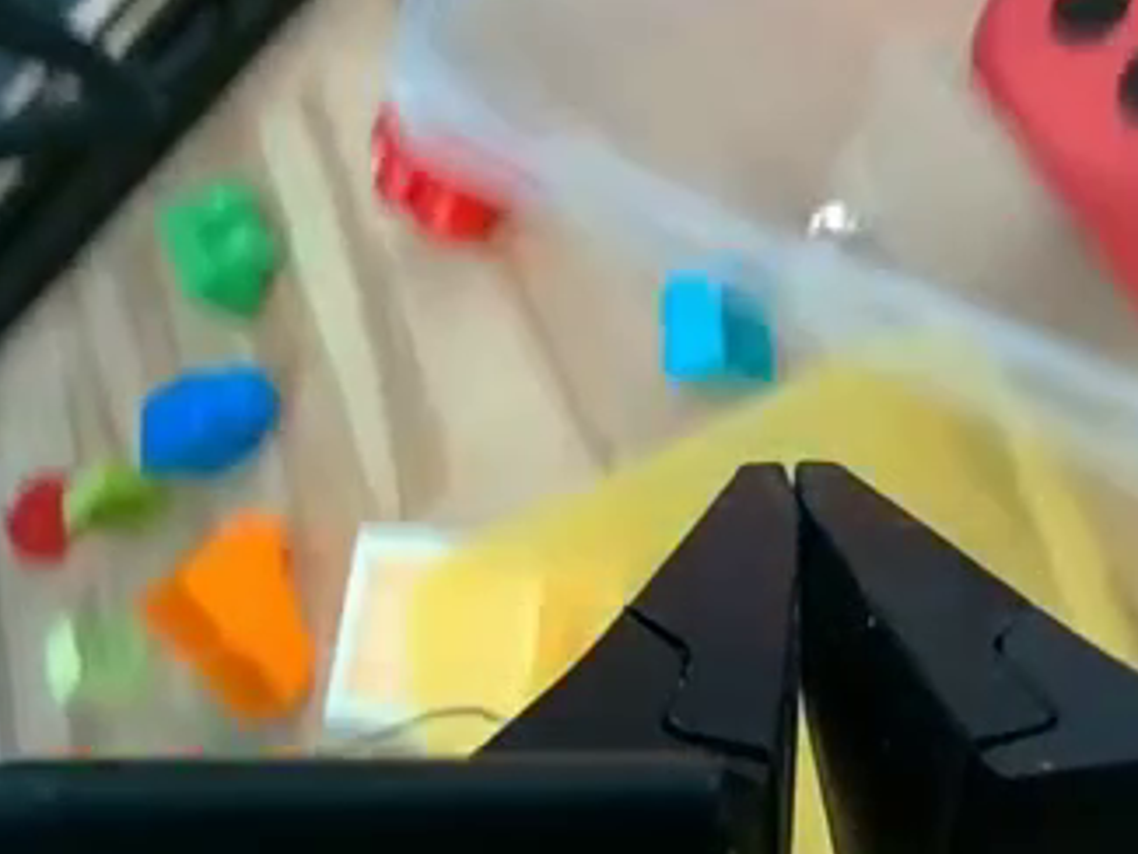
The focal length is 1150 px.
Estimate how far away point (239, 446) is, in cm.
49.5
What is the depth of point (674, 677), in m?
0.066
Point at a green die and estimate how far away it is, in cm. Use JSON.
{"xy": [222, 239], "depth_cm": 52.2}
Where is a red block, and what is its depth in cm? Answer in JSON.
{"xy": [446, 204], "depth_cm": 44.5}
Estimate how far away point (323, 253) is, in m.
0.516
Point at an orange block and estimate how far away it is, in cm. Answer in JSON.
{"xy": [222, 607], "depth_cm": 42.5}
